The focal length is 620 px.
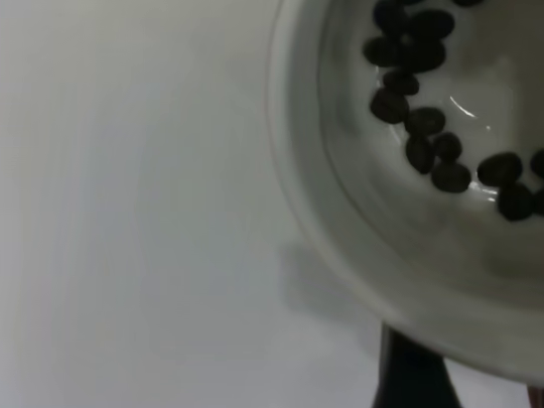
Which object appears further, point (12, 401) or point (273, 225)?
point (12, 401)

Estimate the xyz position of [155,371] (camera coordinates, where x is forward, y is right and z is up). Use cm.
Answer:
(25.0, -4.6, -6.7)

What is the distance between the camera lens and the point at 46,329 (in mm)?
263

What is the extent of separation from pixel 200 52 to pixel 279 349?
0.110m

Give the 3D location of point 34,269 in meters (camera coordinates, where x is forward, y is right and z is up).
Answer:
(0.257, -0.096, -0.027)

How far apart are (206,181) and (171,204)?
0.056ft

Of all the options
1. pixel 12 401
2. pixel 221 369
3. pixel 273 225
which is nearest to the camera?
pixel 273 225

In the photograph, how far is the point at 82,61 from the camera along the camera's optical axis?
0.225m

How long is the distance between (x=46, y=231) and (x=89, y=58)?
2.83 inches

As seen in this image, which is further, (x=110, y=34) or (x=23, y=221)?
(x=23, y=221)

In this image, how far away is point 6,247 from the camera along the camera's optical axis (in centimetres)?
25.8

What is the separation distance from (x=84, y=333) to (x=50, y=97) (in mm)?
96

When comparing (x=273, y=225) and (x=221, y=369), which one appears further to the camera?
(x=221, y=369)

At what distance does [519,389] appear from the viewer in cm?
20.4

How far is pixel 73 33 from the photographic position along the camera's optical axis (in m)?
0.223

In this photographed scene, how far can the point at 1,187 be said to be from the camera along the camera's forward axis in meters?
0.251

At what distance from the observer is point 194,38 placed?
0.682 feet

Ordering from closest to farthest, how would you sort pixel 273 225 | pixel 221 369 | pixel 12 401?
1. pixel 273 225
2. pixel 221 369
3. pixel 12 401

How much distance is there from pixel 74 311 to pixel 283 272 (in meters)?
0.094

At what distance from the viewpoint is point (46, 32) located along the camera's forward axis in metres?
0.226

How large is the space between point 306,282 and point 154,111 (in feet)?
0.266

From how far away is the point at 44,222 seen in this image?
0.249m

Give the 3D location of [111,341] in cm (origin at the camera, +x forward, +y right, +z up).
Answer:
(25.4, -6.5, -5.6)
